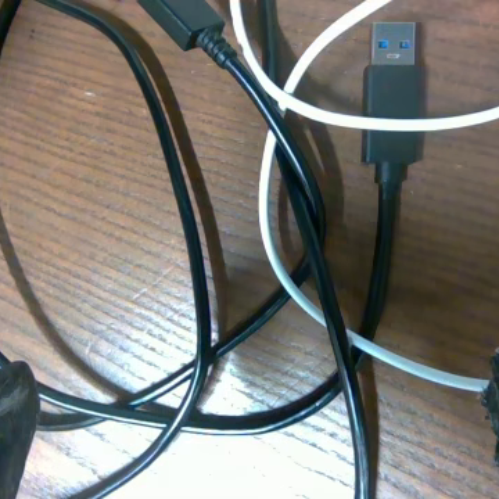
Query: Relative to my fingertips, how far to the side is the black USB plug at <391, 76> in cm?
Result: 3.9 to the right
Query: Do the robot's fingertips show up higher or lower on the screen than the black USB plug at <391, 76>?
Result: lower
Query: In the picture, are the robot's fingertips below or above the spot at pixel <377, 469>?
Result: above
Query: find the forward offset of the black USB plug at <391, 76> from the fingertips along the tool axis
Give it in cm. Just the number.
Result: 6.4
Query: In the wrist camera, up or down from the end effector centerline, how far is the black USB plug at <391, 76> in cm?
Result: 6.2 up
